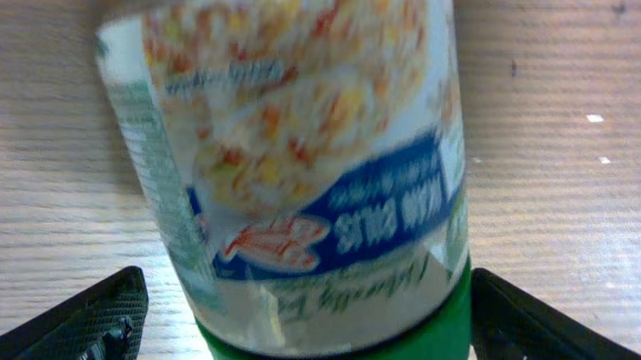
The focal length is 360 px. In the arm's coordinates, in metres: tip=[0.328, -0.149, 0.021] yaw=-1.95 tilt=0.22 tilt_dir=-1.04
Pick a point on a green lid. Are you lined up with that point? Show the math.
Green lid: pixel (436, 341)
Spot straight below the gripper: (287, 233)
Offset right in the picture ~ 0.025 m
Offset up in the picture ~ 0.005 m (measured in the arm's xy plane; from this camera angle, the point appears below the landing spot)
Picture right, in the arm's axes = (cos(yaw), sin(yaw)) = (cos(-1.95), sin(-1.95)) = (-0.370, -0.929)
Picture up, in the arm's axes = (-sin(yaw), cos(yaw)) = (0.929, -0.370)
Move = offset right * picture right + offset up * picture up = 0.025 * (-0.370, -0.929) + 0.005 * (0.929, -0.370) = (-0.005, -0.025) m
New position = tip + move = (0.328, -0.149) + (-0.005, -0.025) = (0.323, -0.174) m
Distance to move = sqrt((-0.005)**2 + (-0.025)**2) = 0.025 m
Lined up (within 0.02 m)? 0.025 >= 0.02, so no
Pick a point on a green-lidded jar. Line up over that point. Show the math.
Green-lidded jar: pixel (278, 67)
Spot straight below the gripper: (287, 233)
Offset right in the picture ~ -0.005 m
Offset up in the picture ~ 0.057 m
Picture right, in the arm's axes = (cos(yaw), sin(yaw)) = (cos(-1.95), sin(-1.95)) = (-0.370, -0.929)
Picture up, in the arm's axes = (-sin(yaw), cos(yaw)) = (0.929, -0.370)
Move = offset right * picture right + offset up * picture up = -0.005 * (-0.370, -0.929) + 0.057 * (0.929, -0.370) = (0.055, -0.016) m
New position = tip + move = (0.328, -0.149) + (0.055, -0.016) = (0.383, -0.165) m
Distance to move = sqrt(0.055**2 + (-0.016)**2) = 0.057 m
Lined up to begin with (within 0.02 m)? 0.057 >= 0.02, so no
